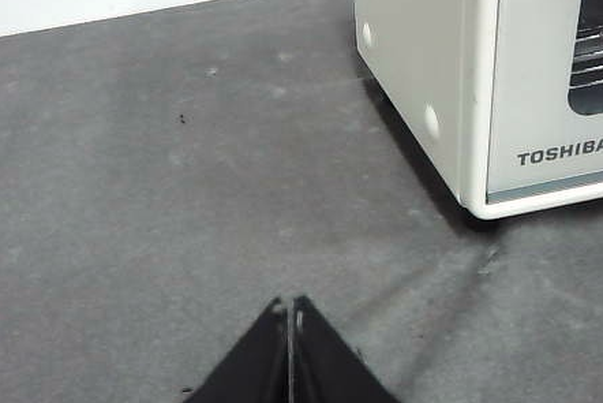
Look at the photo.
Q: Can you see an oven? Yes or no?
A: yes
